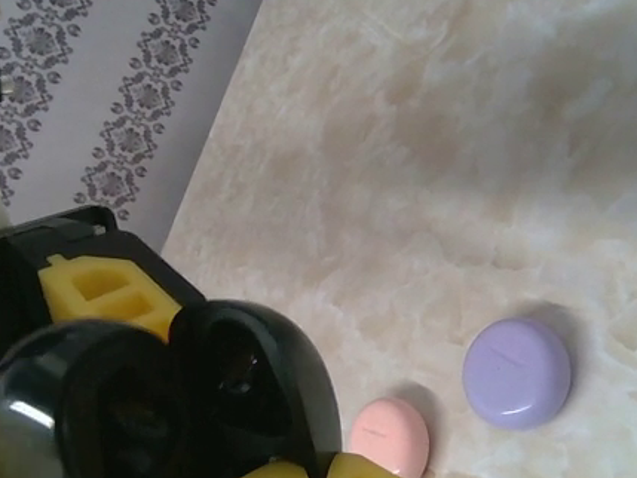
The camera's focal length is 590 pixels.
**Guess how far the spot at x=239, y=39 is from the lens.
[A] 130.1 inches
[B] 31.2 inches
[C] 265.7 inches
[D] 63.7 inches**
[B]

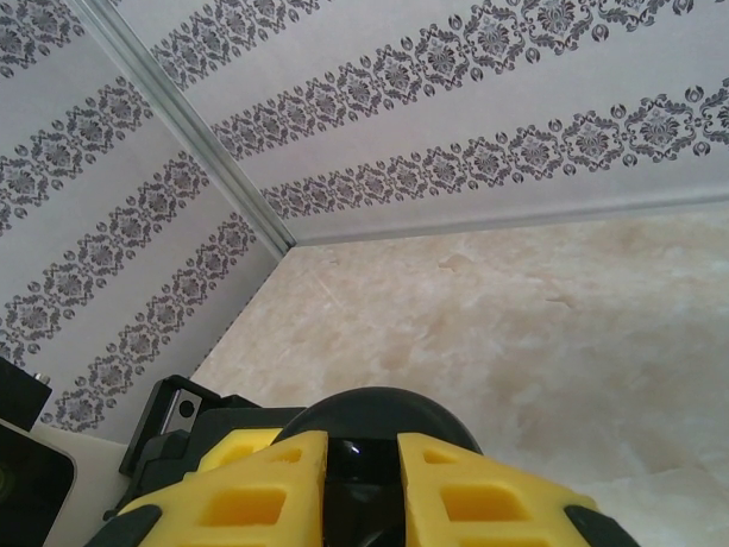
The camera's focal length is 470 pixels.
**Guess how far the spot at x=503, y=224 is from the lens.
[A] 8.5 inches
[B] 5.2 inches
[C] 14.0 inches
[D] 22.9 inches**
[D]

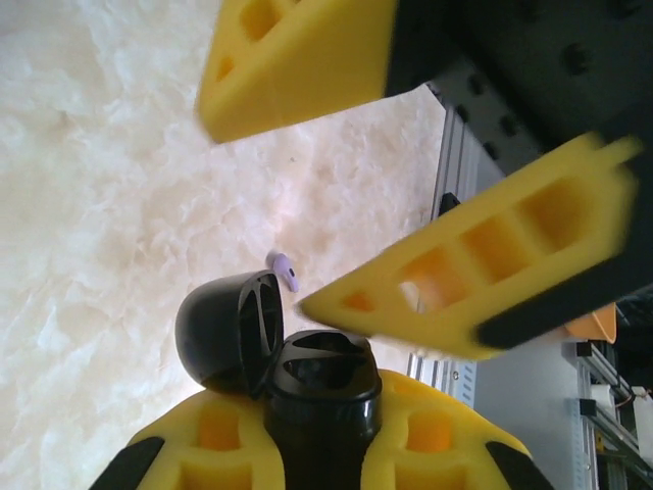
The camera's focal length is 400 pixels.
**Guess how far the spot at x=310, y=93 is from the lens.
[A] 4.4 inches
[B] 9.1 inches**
[A]

